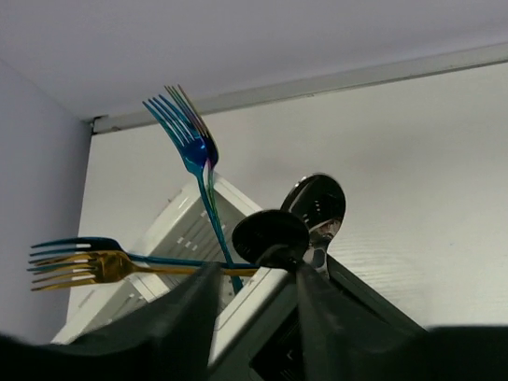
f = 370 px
Question: Seen from the camera, in which direction would pushing the silver spoon at (317, 201) sideways never bring it nearer to the fork at (99, 266): left or right?
Answer: right

Question: If the fork at (99, 266) were spun around to face directly toward the silver spoon at (317, 201), which side of the picture would it be facing, right or left?
Answer: right

